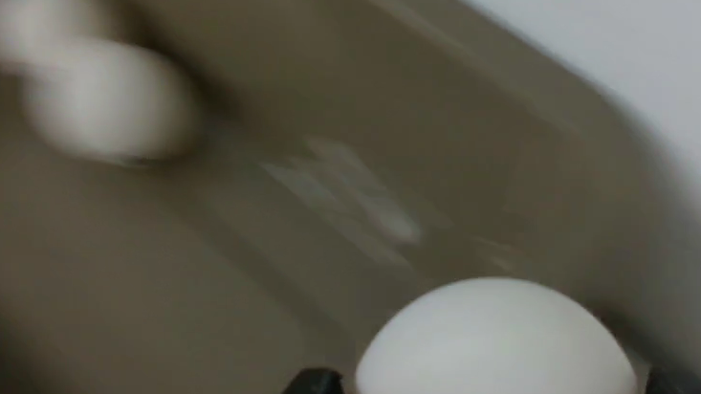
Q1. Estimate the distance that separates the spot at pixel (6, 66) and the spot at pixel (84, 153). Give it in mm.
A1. 56 mm

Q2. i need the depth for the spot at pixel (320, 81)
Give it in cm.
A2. 25.6 cm

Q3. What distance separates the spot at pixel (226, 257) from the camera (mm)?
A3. 282 mm

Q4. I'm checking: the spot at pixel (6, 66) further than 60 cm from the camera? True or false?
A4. false

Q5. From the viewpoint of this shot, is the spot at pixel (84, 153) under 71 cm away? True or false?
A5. true

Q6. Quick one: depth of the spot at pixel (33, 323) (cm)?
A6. 27.6 cm

